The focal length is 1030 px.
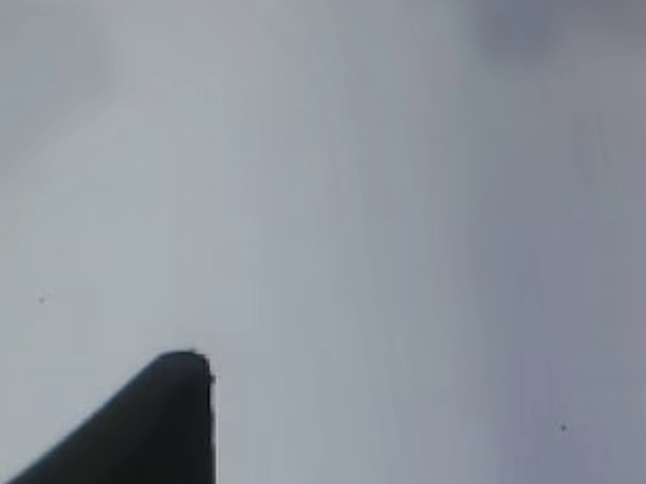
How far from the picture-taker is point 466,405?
0.299 m

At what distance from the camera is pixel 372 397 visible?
29.8 centimetres

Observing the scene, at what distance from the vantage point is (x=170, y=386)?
10.9 centimetres

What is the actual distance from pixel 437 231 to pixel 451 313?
2.4 centimetres

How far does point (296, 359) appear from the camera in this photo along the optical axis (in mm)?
297

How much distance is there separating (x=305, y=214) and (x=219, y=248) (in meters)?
0.025

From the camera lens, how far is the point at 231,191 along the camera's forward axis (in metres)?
0.292

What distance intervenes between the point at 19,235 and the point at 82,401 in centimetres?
4.8

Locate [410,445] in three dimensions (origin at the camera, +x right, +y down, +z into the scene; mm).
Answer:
(25, 58, 299)

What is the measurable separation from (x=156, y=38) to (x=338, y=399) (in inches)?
4.44

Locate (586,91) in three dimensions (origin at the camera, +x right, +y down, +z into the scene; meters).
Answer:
(0.076, -0.044, 0.291)

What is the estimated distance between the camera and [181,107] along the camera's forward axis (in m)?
0.290

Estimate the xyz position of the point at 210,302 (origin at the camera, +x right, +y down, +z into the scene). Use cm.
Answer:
(-3.1, 1.7, 29.5)

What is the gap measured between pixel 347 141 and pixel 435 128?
0.083 feet

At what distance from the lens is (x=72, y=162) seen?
29.1 cm

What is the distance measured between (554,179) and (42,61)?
5.74 inches

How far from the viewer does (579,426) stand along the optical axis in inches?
11.81

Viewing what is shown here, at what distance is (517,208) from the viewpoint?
29.4 centimetres
